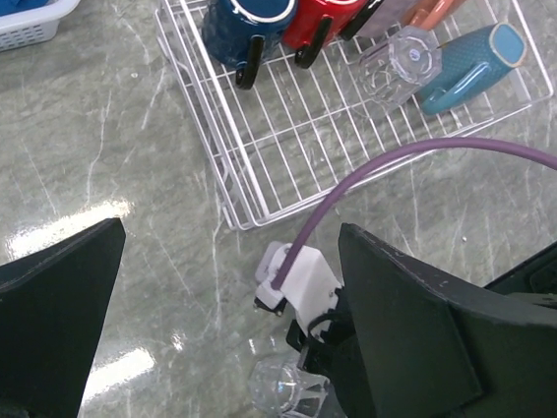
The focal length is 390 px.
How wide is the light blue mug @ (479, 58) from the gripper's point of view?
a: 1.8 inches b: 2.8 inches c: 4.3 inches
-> b
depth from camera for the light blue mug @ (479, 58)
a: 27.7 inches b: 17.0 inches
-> b
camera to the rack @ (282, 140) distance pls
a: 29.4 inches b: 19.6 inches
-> b
